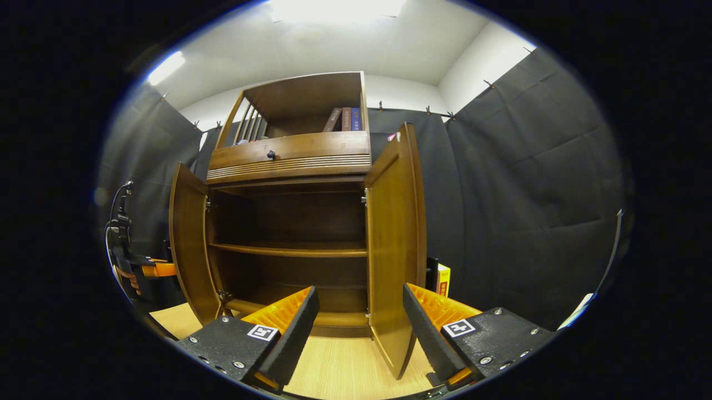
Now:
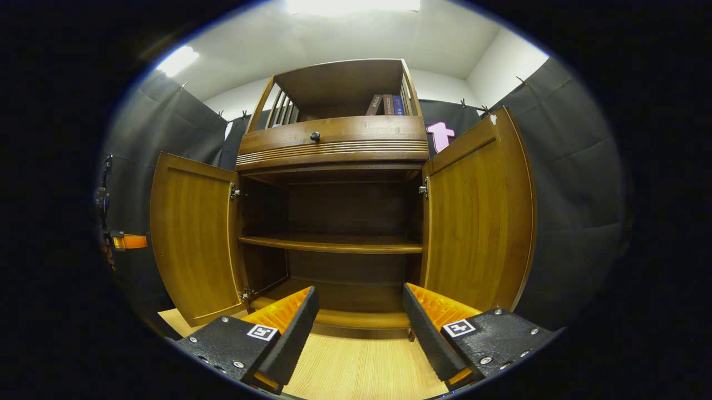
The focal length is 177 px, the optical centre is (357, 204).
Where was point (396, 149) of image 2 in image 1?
[343, 164]
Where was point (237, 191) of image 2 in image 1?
[208, 203]
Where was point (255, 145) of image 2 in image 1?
[222, 161]
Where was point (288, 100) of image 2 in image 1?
[257, 113]
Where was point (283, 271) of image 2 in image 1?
[255, 276]
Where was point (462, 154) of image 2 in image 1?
[383, 168]
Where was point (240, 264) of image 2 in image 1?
[213, 268]
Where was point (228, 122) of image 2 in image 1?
[203, 132]
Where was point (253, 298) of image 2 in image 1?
[228, 299]
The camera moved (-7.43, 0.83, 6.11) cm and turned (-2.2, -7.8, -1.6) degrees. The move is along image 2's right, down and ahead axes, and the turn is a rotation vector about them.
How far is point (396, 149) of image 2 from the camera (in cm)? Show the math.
In image 1: (343, 164)
Lens distortion: too large to triangulate
Estimated depth ~ 40.3 cm
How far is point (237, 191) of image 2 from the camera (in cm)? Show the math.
In image 1: (208, 203)
Lens distortion: too large to triangulate
Estimated depth ~ 44.1 cm
